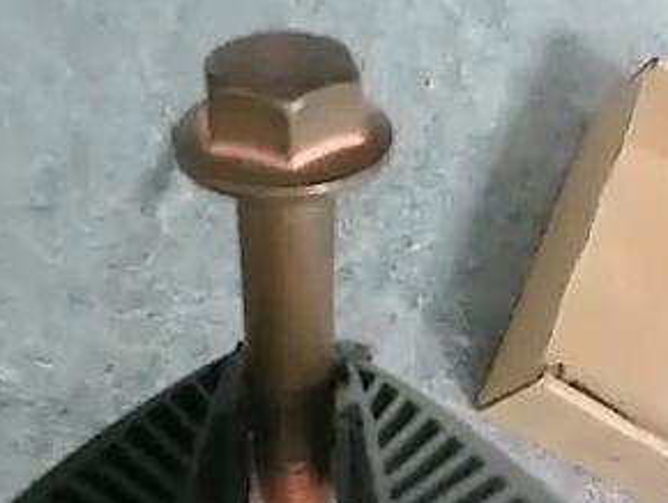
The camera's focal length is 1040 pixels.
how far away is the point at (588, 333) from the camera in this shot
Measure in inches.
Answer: 16 inches
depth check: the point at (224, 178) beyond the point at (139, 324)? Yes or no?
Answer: no
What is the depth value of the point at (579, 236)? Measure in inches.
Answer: 15 inches
